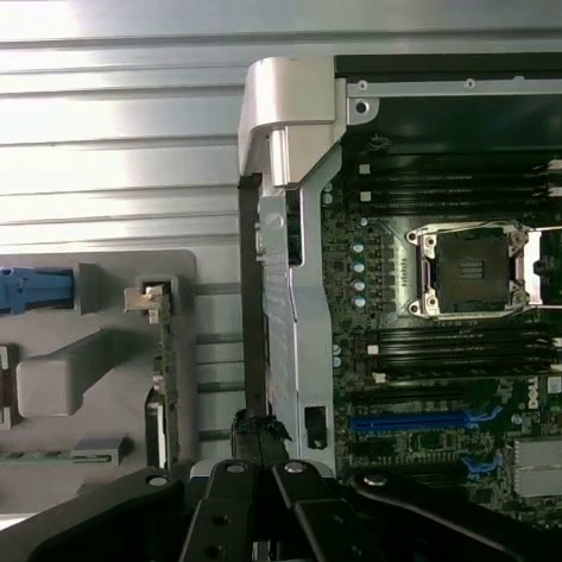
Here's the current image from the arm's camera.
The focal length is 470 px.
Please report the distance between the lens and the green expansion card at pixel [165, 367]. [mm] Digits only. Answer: 295
